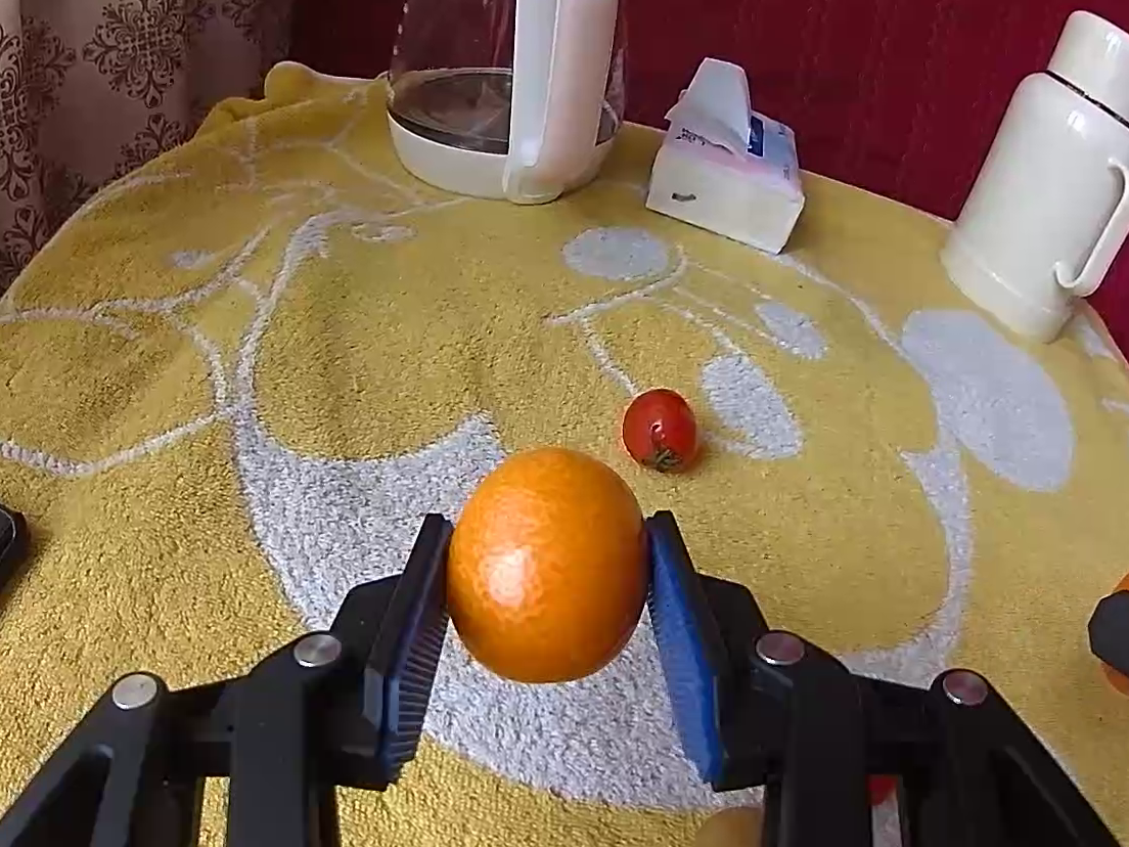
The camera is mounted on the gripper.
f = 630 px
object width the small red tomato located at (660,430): 3 cm
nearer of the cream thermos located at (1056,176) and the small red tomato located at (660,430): The small red tomato
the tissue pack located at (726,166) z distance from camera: 35 cm
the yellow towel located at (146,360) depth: 22 cm
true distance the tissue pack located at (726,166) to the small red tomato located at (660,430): 21 cm
